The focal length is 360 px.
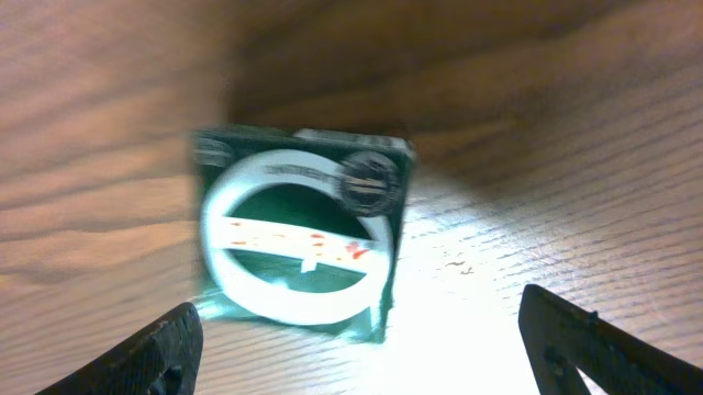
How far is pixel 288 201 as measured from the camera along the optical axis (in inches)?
3.98

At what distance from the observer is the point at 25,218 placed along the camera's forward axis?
147mm

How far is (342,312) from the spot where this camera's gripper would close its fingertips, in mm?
14

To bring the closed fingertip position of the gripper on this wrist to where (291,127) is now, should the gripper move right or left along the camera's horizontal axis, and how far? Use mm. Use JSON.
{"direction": "left", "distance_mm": 19}

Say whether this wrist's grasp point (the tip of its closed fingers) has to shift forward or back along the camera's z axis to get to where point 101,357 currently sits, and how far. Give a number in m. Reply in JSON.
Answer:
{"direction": "back", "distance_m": 0.030}

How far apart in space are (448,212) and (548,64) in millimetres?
54

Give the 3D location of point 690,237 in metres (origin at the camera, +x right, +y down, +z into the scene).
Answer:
(0.109, 0.013, 0.113)

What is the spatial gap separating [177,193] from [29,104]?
6.5cm

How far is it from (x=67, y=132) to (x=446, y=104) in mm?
139

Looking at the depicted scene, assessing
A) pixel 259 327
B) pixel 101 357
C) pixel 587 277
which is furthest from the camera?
pixel 259 327

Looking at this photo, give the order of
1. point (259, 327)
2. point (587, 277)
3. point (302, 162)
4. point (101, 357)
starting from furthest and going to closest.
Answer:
point (259, 327), point (587, 277), point (302, 162), point (101, 357)

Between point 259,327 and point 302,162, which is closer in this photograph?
point 302,162

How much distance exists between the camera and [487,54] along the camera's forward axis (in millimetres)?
107

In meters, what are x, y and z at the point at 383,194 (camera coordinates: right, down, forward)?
(0.010, 0.000, 0.099)

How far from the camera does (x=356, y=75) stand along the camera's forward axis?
113mm

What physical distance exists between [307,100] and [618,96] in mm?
95

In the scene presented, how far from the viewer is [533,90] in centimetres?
10.7

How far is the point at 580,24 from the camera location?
10.1 cm

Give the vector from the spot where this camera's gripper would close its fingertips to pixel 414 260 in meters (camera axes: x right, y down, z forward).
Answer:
(0.024, -0.012, 0.033)

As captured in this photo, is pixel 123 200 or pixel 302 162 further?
pixel 123 200

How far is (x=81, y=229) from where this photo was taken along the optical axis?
0.14m

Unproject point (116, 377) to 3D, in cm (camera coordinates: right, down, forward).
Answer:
(-4.0, 3.2, 6.1)

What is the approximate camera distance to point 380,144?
10.0cm

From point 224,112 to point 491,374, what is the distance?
0.456 feet

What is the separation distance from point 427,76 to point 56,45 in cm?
13.0

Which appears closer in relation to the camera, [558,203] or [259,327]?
[558,203]

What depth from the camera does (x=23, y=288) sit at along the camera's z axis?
0.16 metres
